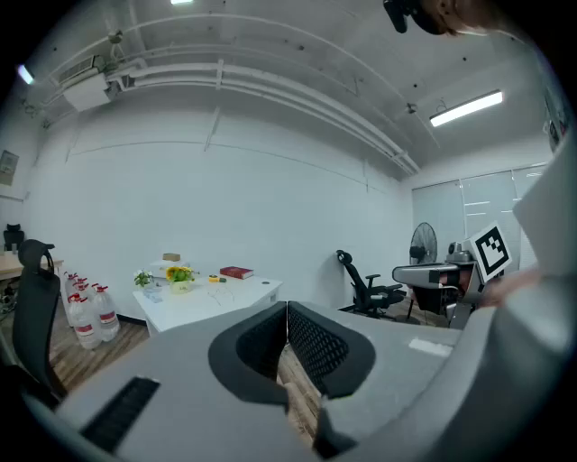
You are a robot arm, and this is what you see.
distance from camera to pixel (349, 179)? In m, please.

2.119

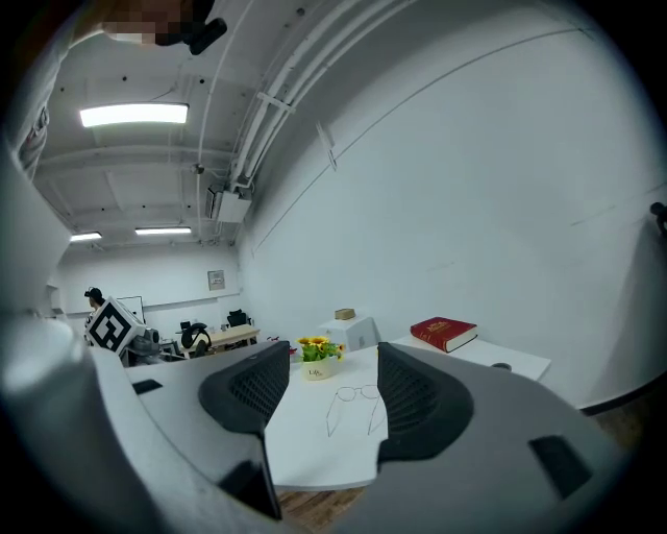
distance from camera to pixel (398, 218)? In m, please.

0.933

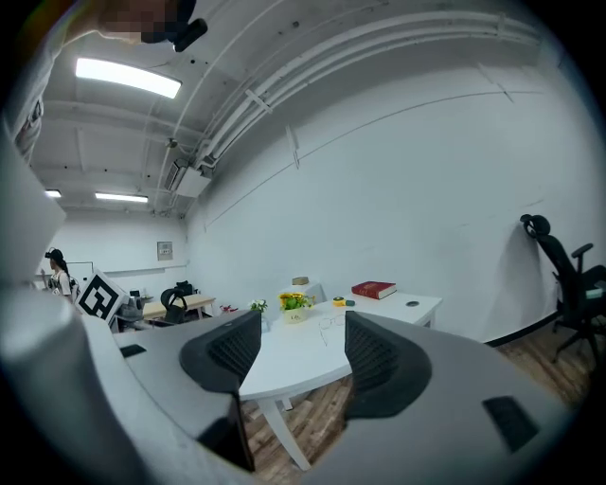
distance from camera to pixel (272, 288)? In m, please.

1.756

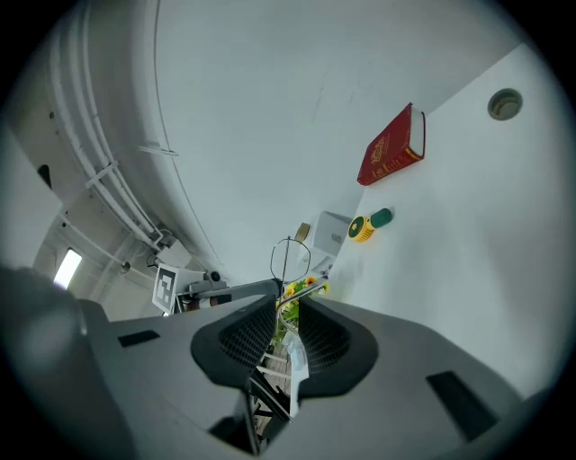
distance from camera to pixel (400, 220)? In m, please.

0.254

